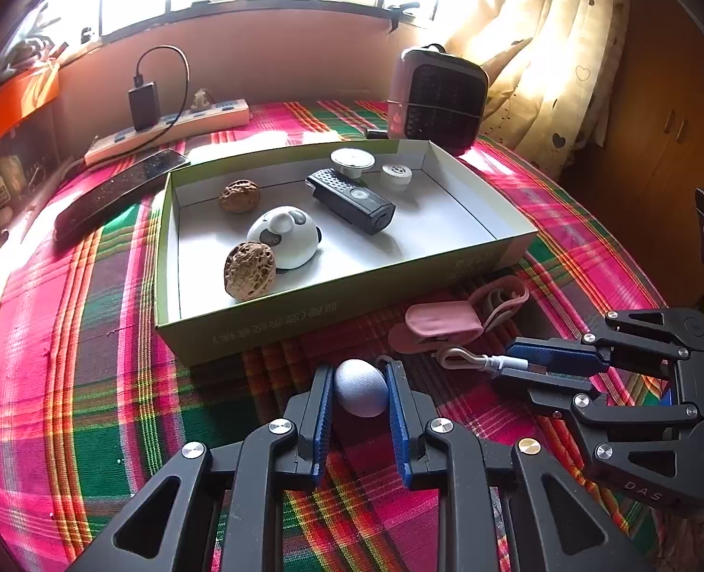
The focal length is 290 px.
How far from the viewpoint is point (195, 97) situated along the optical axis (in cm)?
31.0

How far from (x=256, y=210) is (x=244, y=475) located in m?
0.184

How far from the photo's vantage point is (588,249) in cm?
25.0

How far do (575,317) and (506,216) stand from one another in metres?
0.099

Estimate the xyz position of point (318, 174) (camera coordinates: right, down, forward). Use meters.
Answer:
(-0.025, -0.082, 0.203)

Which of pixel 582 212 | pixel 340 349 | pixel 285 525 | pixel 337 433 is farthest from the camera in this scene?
pixel 582 212

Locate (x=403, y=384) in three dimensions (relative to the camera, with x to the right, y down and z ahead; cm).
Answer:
(1.8, 3.5, 9.9)

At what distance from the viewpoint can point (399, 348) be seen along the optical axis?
0.449 ft

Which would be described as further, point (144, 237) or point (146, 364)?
point (144, 237)

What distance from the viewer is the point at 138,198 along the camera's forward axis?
207mm

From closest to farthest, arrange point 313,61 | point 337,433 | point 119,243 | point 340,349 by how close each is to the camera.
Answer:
point 337,433, point 340,349, point 119,243, point 313,61

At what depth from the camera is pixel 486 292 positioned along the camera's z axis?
160mm

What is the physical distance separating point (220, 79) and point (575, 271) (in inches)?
23.83

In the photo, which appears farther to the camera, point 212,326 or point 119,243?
point 119,243

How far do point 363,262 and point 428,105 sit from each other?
219 mm

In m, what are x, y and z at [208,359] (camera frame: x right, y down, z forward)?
(-0.069, 0.034, 0.123)

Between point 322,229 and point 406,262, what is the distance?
3.24 inches

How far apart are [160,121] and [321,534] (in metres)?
0.480

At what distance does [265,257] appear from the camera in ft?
0.456

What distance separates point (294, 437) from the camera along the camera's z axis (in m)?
0.074

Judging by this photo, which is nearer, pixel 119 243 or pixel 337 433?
pixel 337 433

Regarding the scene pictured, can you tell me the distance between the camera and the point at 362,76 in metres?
0.489

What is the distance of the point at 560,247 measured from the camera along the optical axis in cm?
23.8
